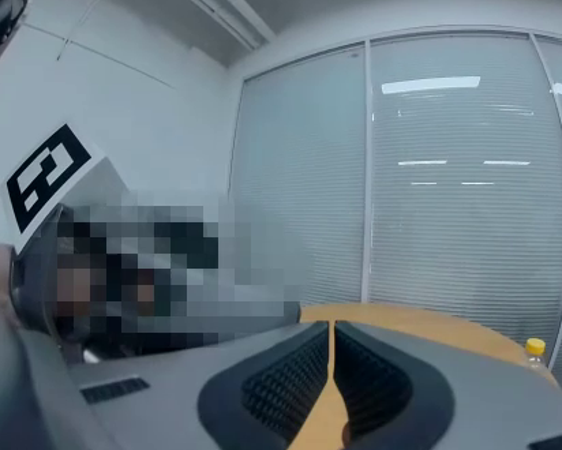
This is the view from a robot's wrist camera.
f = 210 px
From the viewpoint of this photo, pixel <449, 277> is 0.8 m away.
The image puts pixel <293, 97> at a depth of 1.3 m.
The camera sees pixel <293, 192> at a depth of 1.3 m.
